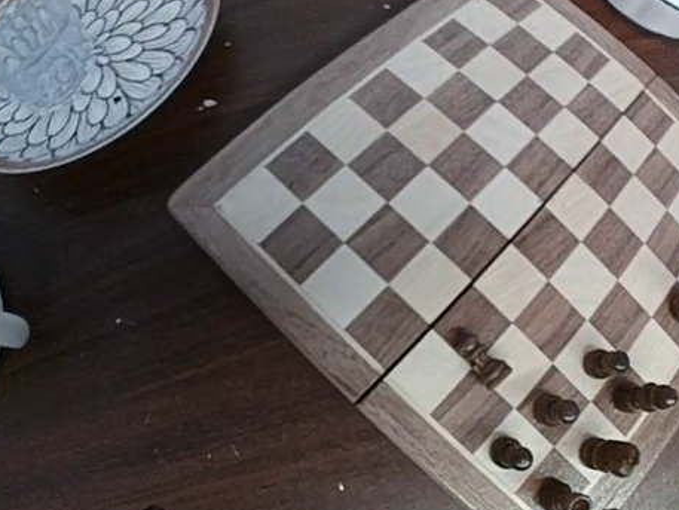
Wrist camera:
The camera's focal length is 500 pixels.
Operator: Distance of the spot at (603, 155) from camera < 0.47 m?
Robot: Yes.
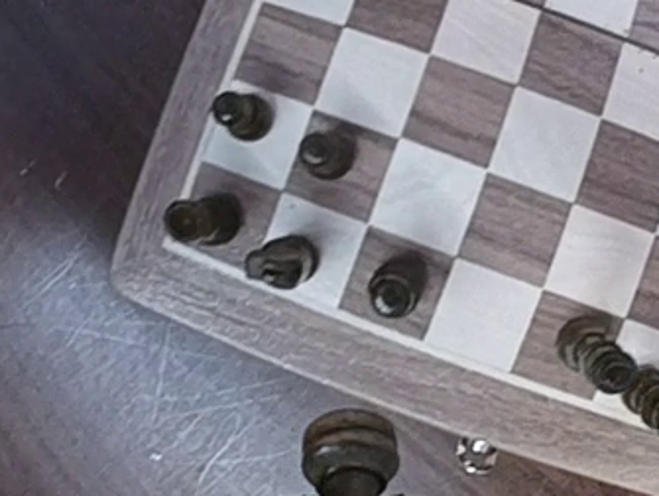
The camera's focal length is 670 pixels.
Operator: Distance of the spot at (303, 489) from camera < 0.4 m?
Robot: Yes.
